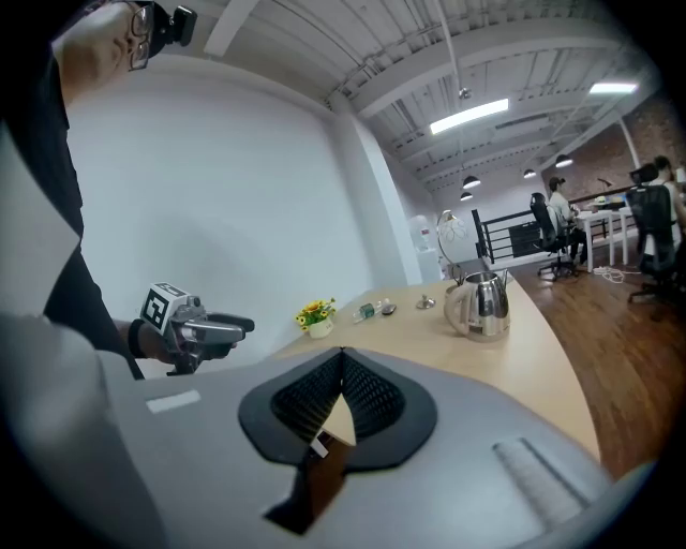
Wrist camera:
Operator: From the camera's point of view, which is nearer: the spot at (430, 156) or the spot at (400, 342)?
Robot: the spot at (400, 342)
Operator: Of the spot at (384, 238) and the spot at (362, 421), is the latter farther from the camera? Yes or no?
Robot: no
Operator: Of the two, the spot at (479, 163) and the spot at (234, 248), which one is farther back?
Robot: the spot at (479, 163)
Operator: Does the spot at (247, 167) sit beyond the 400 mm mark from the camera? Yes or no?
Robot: yes
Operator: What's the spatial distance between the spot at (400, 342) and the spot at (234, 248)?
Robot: 782 mm
